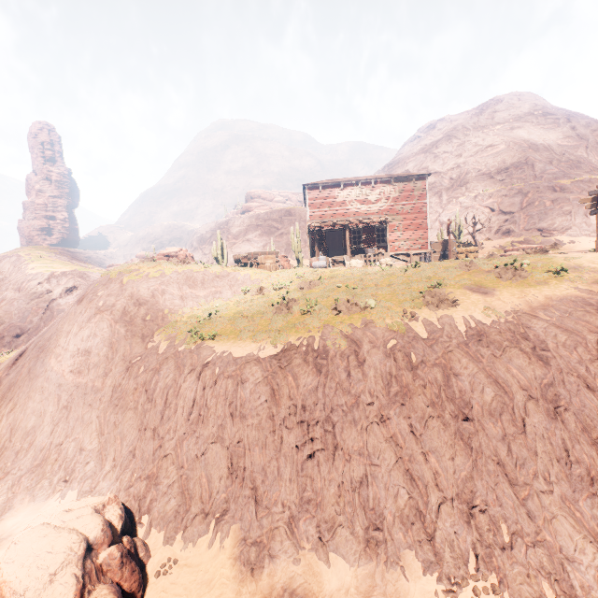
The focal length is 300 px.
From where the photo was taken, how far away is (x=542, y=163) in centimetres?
4125

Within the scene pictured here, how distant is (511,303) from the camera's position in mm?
11062

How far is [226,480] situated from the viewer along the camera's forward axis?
30.1ft

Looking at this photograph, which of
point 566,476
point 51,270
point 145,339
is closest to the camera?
point 566,476

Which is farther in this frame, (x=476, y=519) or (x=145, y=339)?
(x=145, y=339)

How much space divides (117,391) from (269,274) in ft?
36.6

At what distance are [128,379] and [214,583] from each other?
8149mm

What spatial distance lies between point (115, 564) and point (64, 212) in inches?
3136

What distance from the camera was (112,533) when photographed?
7.59m

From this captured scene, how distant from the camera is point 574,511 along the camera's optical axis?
6.97m

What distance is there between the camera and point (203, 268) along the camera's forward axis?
19703mm

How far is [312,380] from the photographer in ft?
31.7

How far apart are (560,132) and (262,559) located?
6597cm

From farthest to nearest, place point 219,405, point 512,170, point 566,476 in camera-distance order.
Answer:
point 512,170 → point 219,405 → point 566,476

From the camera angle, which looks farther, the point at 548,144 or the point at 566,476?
the point at 548,144

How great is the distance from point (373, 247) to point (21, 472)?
2453 cm

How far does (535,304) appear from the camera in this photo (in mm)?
10797

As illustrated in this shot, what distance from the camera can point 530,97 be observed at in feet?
186

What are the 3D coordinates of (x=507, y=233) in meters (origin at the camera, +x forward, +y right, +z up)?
(33.44, 23.35, 7.37)

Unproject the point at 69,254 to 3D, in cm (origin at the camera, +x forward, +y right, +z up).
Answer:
(6038, -4632, 896)

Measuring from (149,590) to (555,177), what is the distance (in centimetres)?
5370

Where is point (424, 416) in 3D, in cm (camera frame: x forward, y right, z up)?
(862, 362, -338)

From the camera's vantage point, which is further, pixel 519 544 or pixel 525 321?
pixel 525 321
